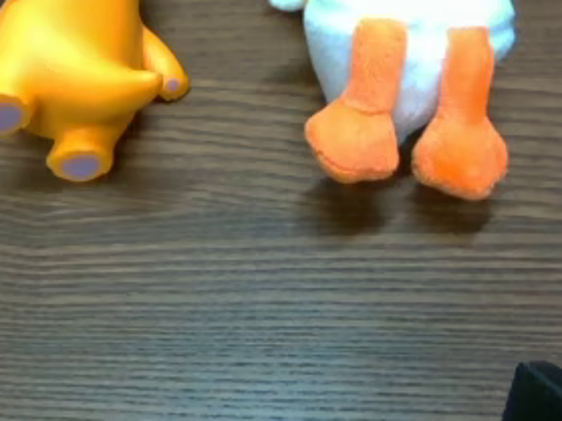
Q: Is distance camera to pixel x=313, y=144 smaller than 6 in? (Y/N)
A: N
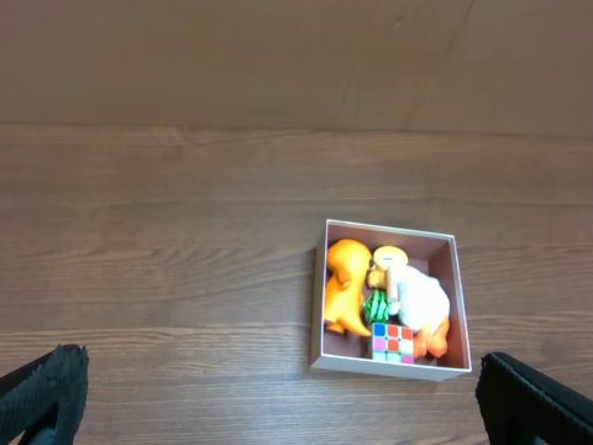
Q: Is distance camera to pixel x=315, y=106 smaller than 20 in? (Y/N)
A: N
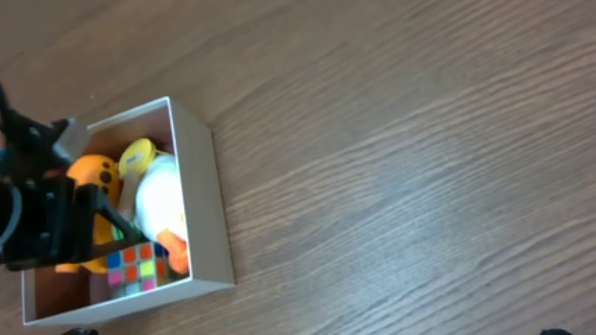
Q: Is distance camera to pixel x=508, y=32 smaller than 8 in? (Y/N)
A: N
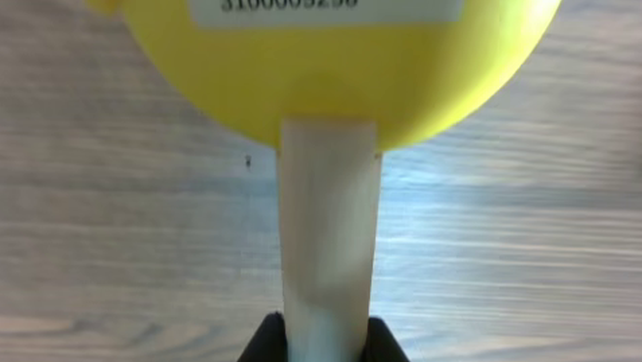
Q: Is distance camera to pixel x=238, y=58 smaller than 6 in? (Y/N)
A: Y
